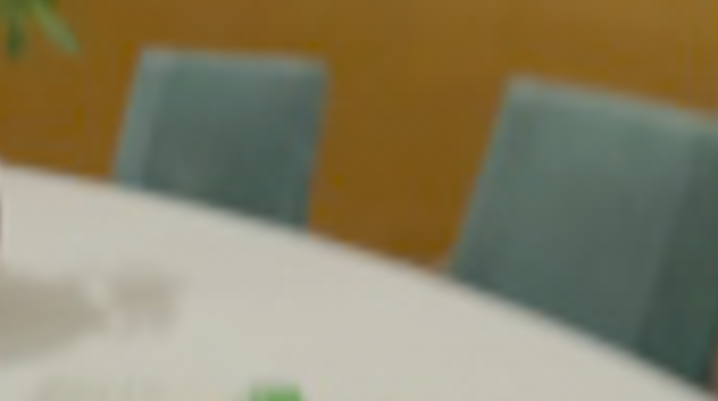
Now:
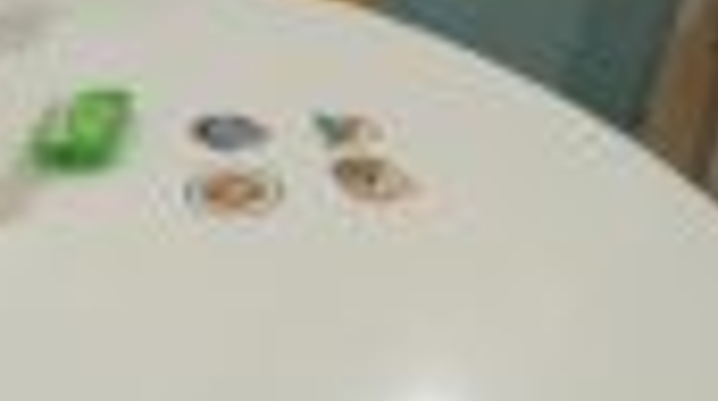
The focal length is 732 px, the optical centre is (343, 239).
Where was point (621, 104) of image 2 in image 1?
[693, 362]
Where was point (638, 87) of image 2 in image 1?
[706, 346]
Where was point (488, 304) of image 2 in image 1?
out of view
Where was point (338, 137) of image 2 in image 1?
out of view
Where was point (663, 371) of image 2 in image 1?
out of view
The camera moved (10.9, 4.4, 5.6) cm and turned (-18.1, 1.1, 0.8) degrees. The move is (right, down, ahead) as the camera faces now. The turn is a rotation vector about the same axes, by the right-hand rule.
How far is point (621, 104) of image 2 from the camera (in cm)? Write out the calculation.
Same point in image 1: (693, 362)
Lens distortion: too large to triangulate
Depth: about 91.0 cm
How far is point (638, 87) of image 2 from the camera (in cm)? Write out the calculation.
Same point in image 1: (706, 346)
Lens distortion: too large to triangulate
Depth: about 89.6 cm
